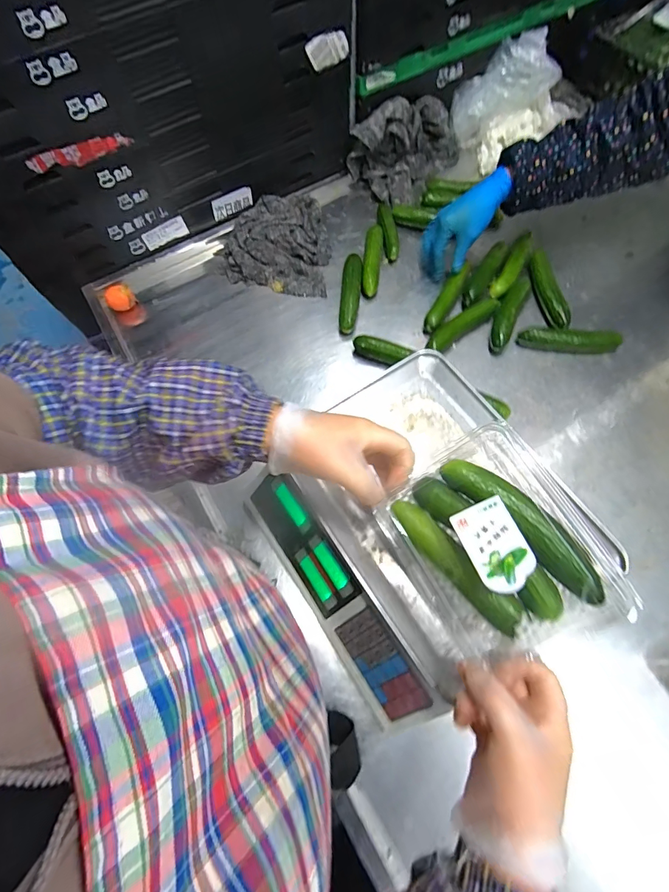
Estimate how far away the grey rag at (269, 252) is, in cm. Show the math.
Opposite edges: (221, 252), (330, 252)
Physical span: about 19.6 cm
Apparent span = 330 - 221 = 109 px
Focal length: about 400 px
Depth = focal length * physical span / apparent span = 400 * 19.6 / 109 = 71.9 cm
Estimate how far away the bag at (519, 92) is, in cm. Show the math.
Opposite edges: (455, 136), (559, 66)
Physical span: about 24.3 cm
Apparent span = sqrt((559 - 455)^2 + (136 - 66)^2) = 125 px
Depth = focal length * physical span / apparent span = 400 * 24.3 / 125 = 77.8 cm
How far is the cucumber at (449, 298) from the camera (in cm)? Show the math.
Opposite edges: (467, 262), (427, 334)
Physical span: about 13.9 cm
Apparent span = sqrt((467 - 427)^2 + (334 - 262)^2) = 82 px
Depth = focal length * physical span / apparent span = 400 * 13.9 / 82 = 67.8 cm
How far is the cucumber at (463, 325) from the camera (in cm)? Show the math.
Opposite edges: (429, 348), (497, 299)
Physical span: about 13.5 cm
Apparent span = sqrt((497 - 429)^2 + (348 - 299)^2) = 84 px
Depth = focal length * physical span / apparent span = 400 * 13.5 / 84 = 64.3 cm
